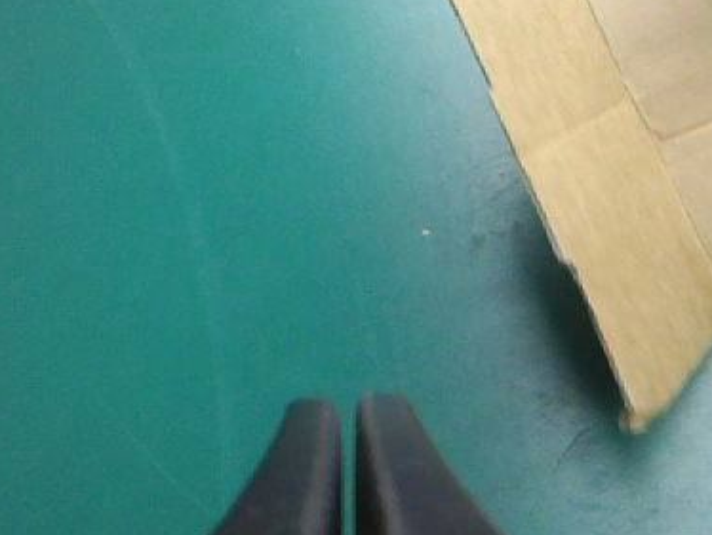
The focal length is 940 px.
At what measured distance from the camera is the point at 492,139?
16.62 inches

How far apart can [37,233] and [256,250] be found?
0.387 ft

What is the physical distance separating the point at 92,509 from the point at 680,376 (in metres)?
0.247

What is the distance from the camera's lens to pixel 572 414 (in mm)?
372

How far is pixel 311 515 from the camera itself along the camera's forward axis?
3.50 inches

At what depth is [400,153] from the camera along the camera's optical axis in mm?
432

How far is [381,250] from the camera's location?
417mm

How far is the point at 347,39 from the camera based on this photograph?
1.516ft

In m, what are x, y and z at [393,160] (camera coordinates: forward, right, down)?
(0.431, 0.017, -0.049)

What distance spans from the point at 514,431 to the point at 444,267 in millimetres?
75

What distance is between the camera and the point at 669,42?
1.358ft

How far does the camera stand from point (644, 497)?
0.355 m

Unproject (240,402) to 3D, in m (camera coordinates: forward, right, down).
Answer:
(0.408, -0.050, 0.058)

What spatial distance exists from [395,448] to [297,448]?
0.010m

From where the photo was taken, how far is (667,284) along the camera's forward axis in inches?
13.95

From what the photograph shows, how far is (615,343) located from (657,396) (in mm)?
31

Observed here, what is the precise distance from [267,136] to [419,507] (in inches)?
14.84

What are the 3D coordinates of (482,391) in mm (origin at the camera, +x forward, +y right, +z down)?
(384, 51, 50)
